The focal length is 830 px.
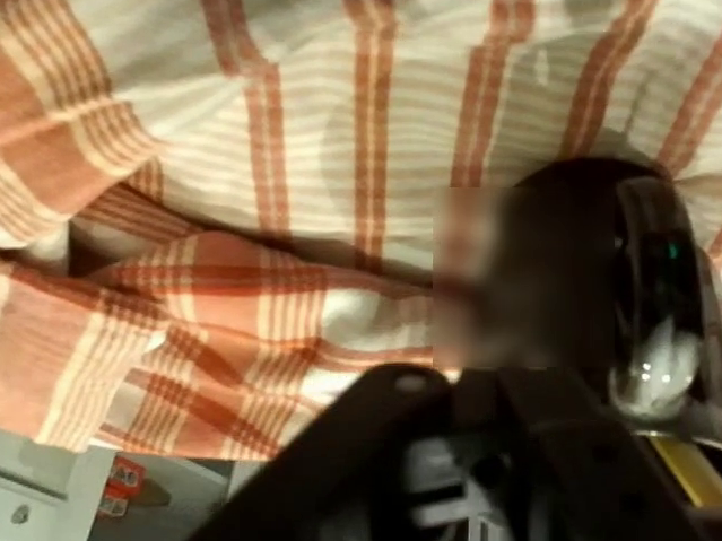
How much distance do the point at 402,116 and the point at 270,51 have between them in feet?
0.212

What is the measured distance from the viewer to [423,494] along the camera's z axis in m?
0.118

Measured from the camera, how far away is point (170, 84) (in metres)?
0.179

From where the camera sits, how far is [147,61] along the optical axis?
0.585 ft

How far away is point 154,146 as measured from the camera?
0.641 feet

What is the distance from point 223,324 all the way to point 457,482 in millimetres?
161

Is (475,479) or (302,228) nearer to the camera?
(475,479)

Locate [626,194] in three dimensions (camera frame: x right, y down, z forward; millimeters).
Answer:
(61, -17, 185)

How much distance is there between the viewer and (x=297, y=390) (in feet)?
0.938

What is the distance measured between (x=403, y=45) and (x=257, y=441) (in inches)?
7.26

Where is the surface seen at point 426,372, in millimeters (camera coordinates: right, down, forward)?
(10, 15, 122)

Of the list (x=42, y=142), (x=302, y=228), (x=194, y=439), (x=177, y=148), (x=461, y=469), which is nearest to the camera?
(x=461, y=469)

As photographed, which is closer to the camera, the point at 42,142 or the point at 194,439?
the point at 42,142

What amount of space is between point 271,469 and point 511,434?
0.033 m

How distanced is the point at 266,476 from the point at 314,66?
5.17 inches

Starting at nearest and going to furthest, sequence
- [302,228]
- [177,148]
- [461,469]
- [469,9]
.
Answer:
[461,469], [469,9], [177,148], [302,228]

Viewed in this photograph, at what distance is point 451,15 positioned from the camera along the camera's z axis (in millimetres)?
163

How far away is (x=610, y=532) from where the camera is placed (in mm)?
82

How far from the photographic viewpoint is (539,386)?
11.8 centimetres

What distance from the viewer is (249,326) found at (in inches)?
10.57

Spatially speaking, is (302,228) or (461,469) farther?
(302,228)

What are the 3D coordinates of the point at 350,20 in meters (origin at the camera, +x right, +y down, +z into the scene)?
(-0.002, -0.049, 0.161)

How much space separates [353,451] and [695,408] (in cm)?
10.2
